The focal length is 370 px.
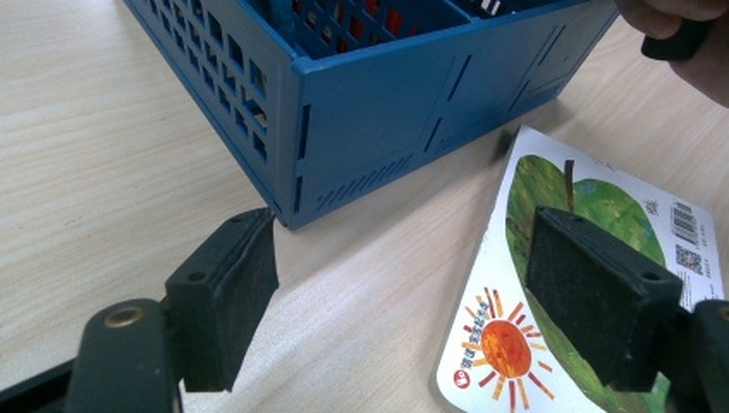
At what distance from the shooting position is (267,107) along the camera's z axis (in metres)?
0.140

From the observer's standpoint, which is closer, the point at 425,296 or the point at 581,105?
the point at 425,296

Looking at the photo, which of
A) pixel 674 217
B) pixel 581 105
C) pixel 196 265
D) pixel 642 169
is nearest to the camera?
pixel 196 265

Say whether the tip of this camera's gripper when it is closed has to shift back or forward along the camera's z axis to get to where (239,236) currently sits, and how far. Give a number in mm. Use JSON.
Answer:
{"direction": "back", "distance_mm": 34}

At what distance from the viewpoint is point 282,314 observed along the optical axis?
0.157 meters

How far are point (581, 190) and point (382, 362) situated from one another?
0.157 meters

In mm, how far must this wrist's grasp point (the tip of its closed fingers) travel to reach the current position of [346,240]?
74

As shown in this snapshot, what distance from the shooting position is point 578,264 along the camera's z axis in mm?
80

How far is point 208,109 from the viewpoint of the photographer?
202 mm

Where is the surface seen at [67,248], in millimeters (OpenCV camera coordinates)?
(-124, 18, 155)

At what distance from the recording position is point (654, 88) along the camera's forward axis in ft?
1.159

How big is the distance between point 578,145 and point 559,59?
6.9 cm

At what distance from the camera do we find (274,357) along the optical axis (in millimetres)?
147

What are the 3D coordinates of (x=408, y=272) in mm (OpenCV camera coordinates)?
(21, 32, 181)

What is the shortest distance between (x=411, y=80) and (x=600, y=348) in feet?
0.362

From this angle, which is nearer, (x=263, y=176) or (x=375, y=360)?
(x=375, y=360)

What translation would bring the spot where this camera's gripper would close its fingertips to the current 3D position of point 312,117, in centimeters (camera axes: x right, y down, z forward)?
(-2.8, -3.8, 1.3)

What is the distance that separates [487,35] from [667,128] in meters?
0.260

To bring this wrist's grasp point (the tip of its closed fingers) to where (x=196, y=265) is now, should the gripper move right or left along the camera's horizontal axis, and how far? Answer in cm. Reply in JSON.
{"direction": "left", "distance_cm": 4.1}

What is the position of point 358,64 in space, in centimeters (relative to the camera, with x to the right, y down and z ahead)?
(-0.2, -4.6, 12.1)

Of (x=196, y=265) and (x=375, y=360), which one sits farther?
(x=375, y=360)

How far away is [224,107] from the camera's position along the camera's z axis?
0.600 feet

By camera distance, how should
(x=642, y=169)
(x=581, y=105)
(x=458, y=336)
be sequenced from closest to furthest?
(x=458, y=336), (x=642, y=169), (x=581, y=105)

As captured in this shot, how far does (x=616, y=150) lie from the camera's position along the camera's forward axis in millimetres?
279

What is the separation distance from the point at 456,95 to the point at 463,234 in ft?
0.239

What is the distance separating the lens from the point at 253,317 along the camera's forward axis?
3.27 inches

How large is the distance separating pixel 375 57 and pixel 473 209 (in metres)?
0.119
